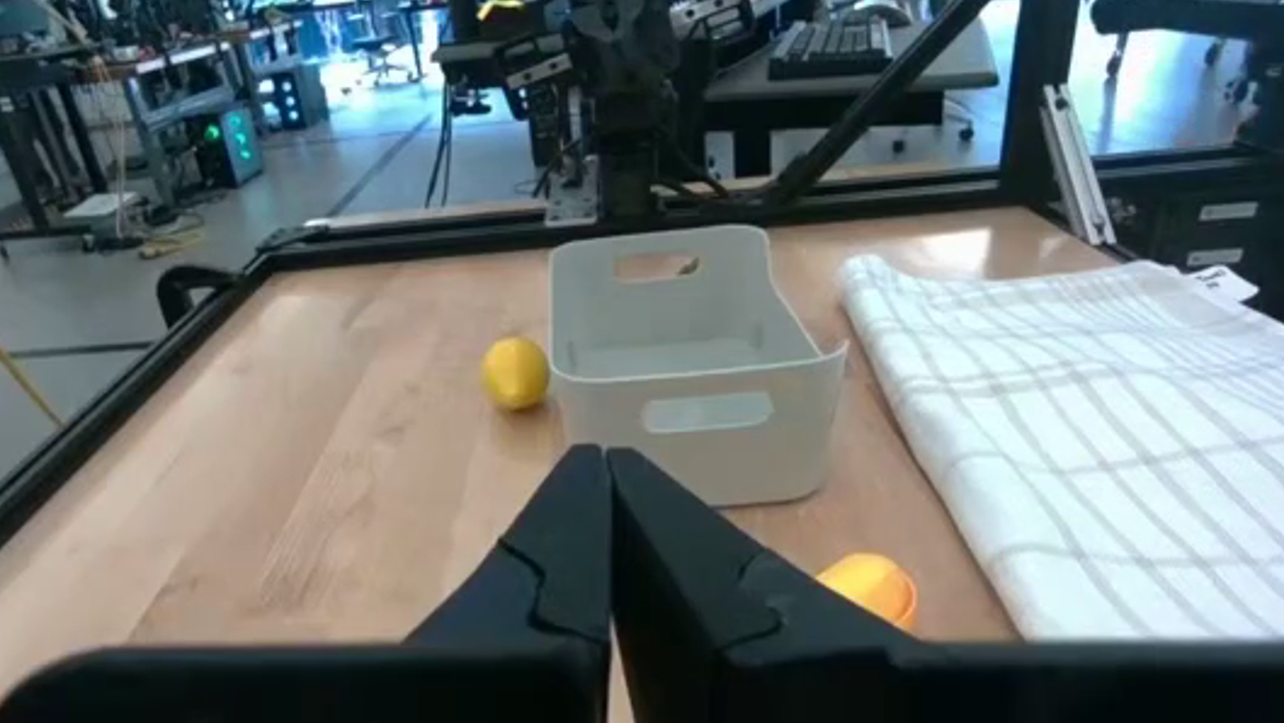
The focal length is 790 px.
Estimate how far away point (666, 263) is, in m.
0.619
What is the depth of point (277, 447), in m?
0.490
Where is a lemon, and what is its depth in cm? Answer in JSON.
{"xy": [515, 367], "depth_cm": 47.6}
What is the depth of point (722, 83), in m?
1.086
